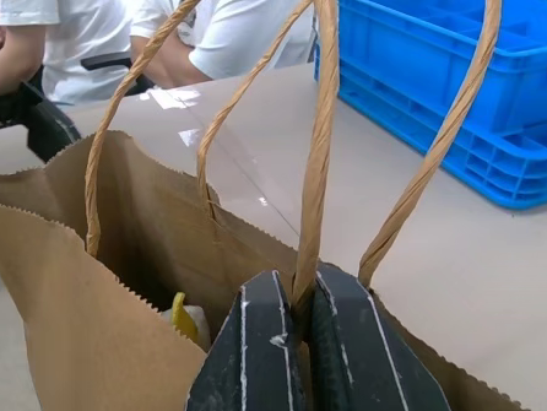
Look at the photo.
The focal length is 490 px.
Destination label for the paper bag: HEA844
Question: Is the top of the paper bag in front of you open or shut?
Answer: The top of the paper bag is open.

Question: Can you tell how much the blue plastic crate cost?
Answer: No, I can't tell the crate's price from this photo.

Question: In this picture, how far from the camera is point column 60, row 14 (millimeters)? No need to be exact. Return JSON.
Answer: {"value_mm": 1074}

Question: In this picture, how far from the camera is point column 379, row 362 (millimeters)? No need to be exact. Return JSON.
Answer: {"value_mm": 65}

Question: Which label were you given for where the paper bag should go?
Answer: The paper bag should go to the place labelled HEA844.

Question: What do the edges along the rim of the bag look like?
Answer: They have a jagged, zigzag cut.

